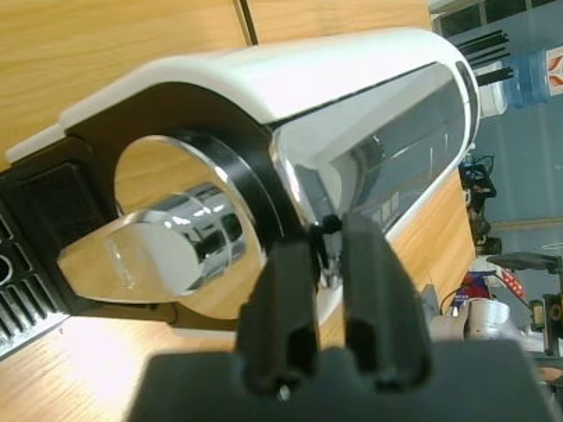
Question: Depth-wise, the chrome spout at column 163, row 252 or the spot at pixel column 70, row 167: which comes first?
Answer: The chrome spout at column 163, row 252 sits closer.

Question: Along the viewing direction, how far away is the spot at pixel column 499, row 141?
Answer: Depth: 2475 mm.

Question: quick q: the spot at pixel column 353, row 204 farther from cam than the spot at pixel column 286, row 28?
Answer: No

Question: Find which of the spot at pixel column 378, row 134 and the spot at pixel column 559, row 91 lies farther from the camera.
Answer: Looks like the spot at pixel column 559, row 91.

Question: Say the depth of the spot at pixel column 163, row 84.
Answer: Its depth is about 133 mm.

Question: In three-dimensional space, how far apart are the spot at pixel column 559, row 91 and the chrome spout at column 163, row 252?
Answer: Roughly 2608 mm in a straight line.

